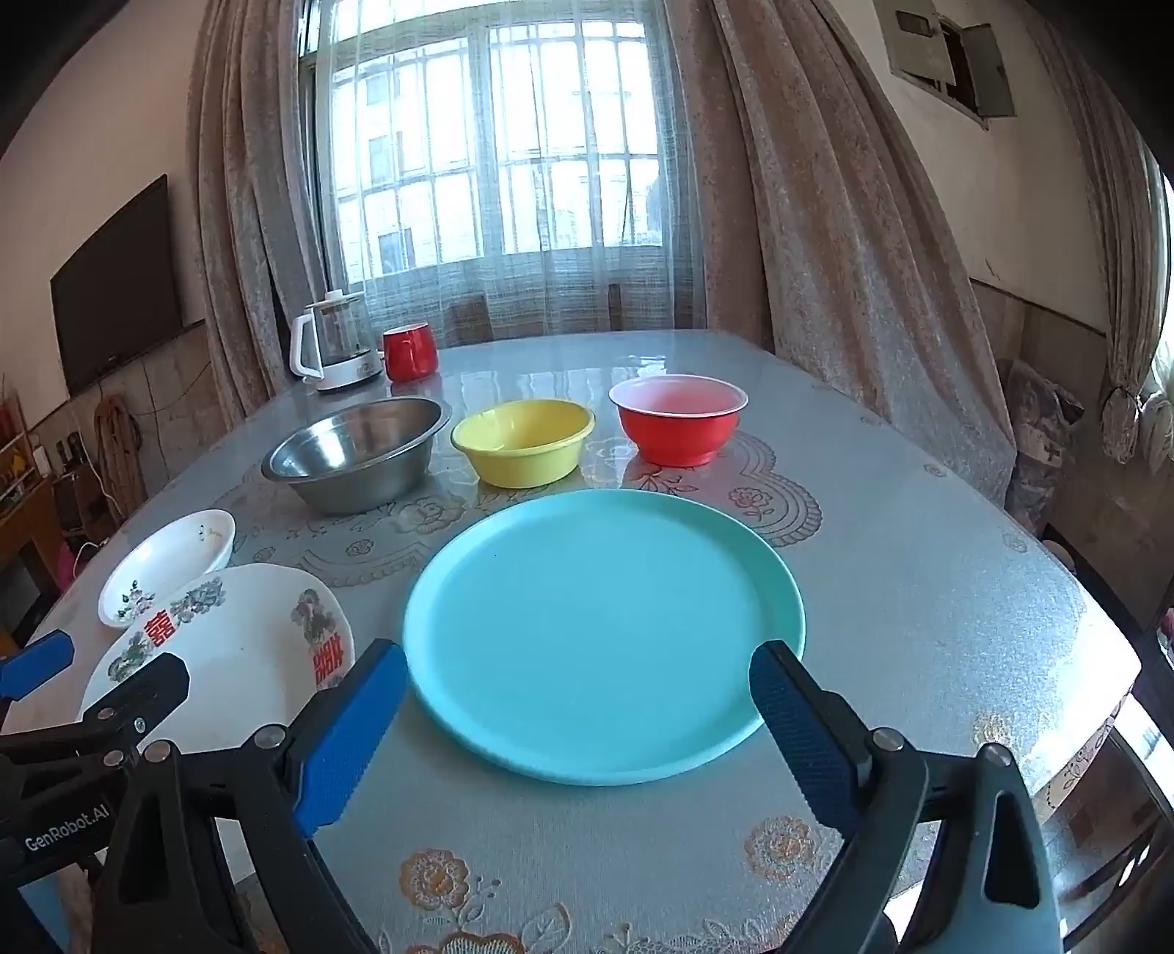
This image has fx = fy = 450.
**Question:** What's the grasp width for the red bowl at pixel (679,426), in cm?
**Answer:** 9.3

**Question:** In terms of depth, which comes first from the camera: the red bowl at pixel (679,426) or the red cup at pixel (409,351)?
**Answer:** red bowl

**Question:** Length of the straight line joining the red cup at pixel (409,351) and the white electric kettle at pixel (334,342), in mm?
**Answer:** 172

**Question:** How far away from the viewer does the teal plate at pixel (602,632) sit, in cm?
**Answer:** 22.1

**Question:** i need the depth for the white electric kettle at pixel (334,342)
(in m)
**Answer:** 0.677

